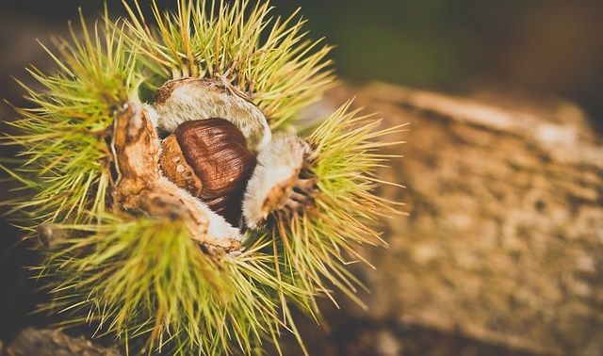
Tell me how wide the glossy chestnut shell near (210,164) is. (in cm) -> 2.6
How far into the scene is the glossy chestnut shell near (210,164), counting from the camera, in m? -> 0.148
